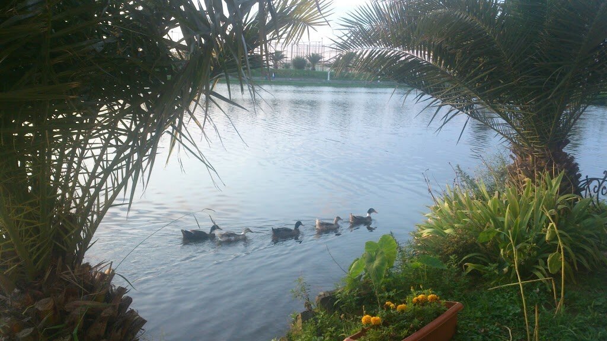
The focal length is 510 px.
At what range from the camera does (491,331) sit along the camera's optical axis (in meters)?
4.49

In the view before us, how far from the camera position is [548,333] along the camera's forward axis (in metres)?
4.44

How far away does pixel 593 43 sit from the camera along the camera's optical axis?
629 centimetres

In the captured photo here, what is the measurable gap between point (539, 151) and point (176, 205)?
28.8 ft

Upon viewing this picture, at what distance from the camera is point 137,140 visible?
3428 mm

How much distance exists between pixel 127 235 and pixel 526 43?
848cm

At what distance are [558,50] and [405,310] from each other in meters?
4.50

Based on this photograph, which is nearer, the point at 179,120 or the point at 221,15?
the point at 221,15

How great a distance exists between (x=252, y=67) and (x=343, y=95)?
155 ft

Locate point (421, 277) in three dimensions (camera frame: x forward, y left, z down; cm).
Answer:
(545, -127, 115)

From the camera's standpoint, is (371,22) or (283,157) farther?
(283,157)

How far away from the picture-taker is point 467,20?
6812 mm

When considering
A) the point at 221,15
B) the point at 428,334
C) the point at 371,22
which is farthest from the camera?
the point at 371,22

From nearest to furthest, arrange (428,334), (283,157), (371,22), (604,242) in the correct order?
(428,334), (604,242), (371,22), (283,157)

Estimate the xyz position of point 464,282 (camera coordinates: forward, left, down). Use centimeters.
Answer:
(554, -176, 122)

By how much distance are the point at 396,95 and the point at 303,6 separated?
56.4 metres

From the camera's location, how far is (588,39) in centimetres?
625

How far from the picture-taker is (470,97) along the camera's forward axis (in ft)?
25.5

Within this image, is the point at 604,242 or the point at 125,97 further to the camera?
the point at 604,242

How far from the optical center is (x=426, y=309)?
417cm

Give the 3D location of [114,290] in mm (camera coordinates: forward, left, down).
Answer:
(3996, 1491, 945)

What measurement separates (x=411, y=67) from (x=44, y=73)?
5.94 metres

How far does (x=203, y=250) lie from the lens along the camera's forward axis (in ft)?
34.8
